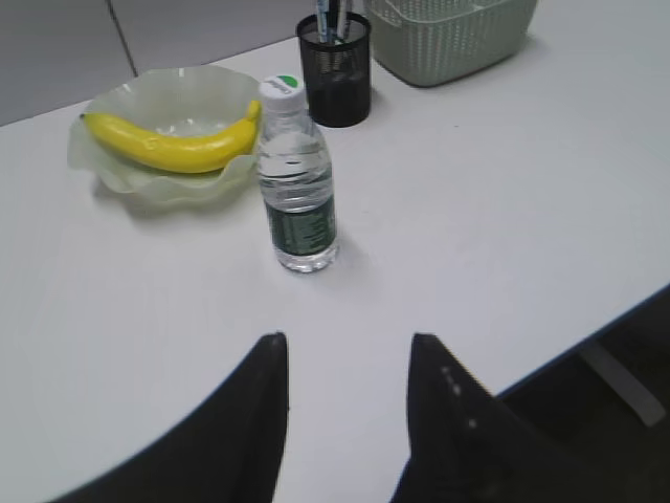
[INFO] depth of the surface at (x=604, y=242) (m): 0.462
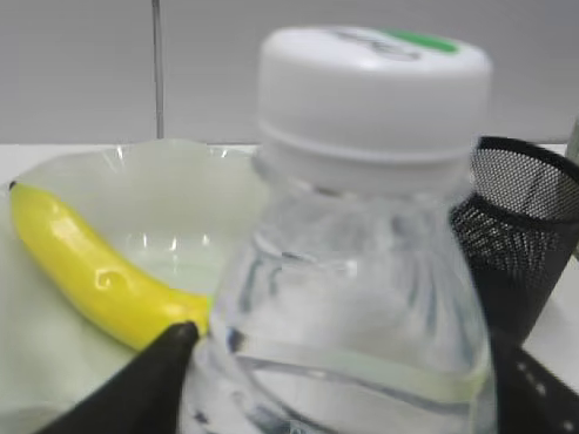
[INFO] depth of the surface at (x=415, y=15) (m): 0.452
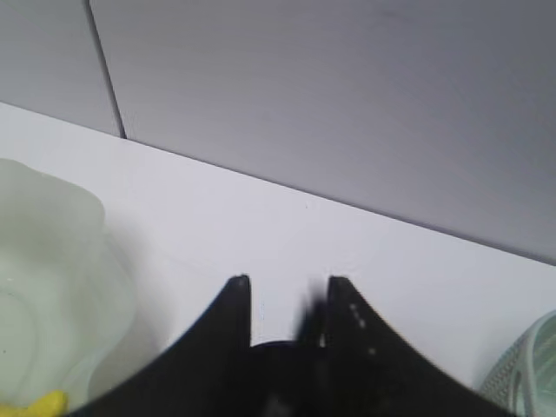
[INFO] depth of the surface at (x=109, y=16) (m): 0.284
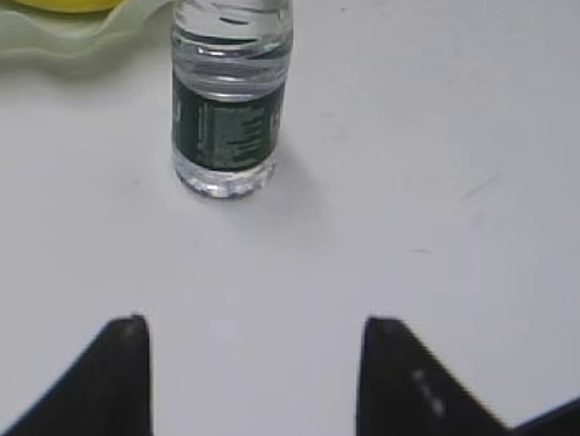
[INFO] depth of the surface at (x=173, y=350) (m): 0.387
